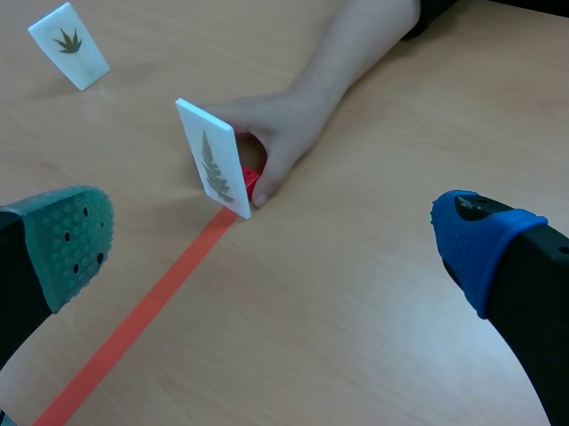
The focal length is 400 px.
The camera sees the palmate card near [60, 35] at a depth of 0.475 m.
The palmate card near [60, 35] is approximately 0.057 m in width.
